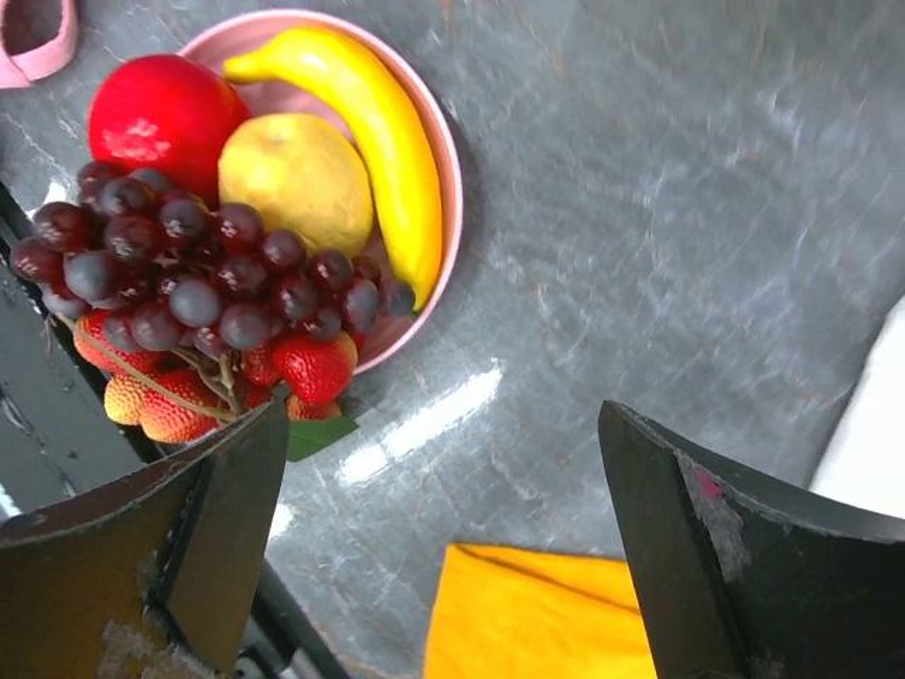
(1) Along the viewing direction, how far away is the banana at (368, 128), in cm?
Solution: 27.1
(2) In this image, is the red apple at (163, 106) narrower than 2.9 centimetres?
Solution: No.
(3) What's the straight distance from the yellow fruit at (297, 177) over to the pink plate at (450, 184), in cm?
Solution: 7.7
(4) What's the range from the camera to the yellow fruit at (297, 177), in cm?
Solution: 24.9
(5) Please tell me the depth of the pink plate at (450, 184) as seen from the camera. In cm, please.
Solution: 28.4
